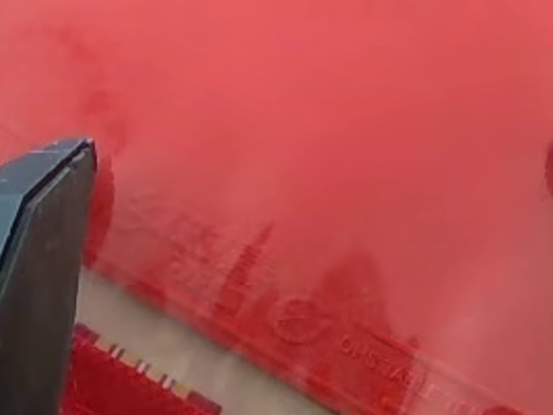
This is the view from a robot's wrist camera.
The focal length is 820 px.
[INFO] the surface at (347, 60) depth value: 0.131 m
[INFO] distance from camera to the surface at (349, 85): 0.131 m
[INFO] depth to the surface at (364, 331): 0.125 m
